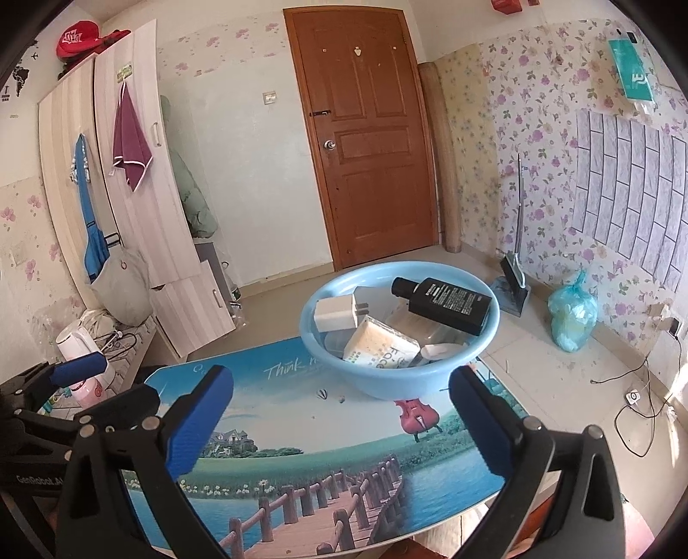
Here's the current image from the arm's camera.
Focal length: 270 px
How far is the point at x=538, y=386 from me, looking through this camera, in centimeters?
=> Approximately 78.3 centimeters.
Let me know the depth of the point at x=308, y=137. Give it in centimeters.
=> 146.3 centimeters or so.
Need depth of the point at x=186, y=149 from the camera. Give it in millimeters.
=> It's 1264 millimeters away.
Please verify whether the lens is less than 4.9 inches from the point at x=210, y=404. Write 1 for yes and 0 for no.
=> 1
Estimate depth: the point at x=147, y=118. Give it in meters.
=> Somewhere near 0.610 meters.
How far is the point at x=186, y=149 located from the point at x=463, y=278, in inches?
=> Roughly 66.3 inches.
